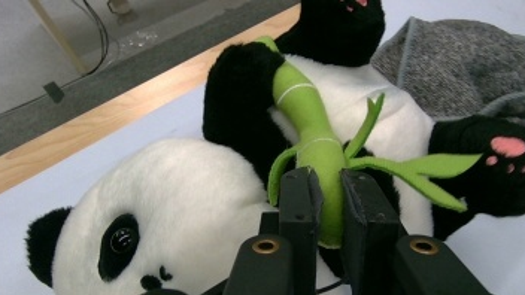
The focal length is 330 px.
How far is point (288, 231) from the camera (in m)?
0.076
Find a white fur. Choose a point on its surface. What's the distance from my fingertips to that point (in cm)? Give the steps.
Where the fingertips would meet: at (324, 200), depth ≈ 11.4 cm
White fur: at (188, 186), depth ≈ 12.6 cm
Forward = object depth − fingertip depth = 12.6 − 11.4 = 1.2 cm
Right of the fingertips ≈ -5.2 cm
Down from the fingertips ≈ -0.4 cm
Total distance = √(forward² + right² + down²) = √(1.2² + (-5.2)² + (-0.4)²) = 5.4 cm
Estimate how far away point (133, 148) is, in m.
0.284
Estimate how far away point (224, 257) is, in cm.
11.7
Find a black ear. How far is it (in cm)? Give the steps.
Location: (45, 227)
Opposite edges: (35, 275), (51, 211)
Apparent size = √((51 − 35)² + (275 − 211)²) = 66 px
Actual size ≈ 3.0 cm
Distance from the camera = focal length × actual size / apparent size = 330 × 3.0 / 66 = 15.0 cm
